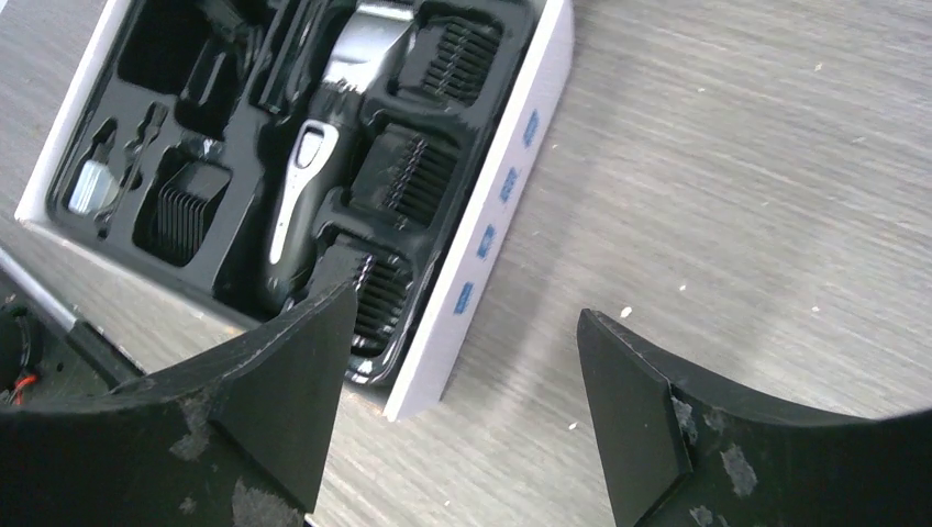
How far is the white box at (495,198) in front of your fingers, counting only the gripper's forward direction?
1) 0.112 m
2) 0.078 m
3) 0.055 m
2
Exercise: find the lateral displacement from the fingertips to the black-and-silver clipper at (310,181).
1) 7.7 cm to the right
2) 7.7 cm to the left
2
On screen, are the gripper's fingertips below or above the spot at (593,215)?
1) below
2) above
1
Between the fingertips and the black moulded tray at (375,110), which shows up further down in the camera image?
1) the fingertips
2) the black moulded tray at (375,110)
1
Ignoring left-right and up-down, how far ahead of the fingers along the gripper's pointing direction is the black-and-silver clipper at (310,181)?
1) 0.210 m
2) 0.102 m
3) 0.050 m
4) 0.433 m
2
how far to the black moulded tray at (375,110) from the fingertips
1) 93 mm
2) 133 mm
2
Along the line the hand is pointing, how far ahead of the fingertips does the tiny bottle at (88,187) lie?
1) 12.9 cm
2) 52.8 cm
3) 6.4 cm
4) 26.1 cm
1
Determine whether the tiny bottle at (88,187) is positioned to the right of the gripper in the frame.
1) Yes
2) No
2
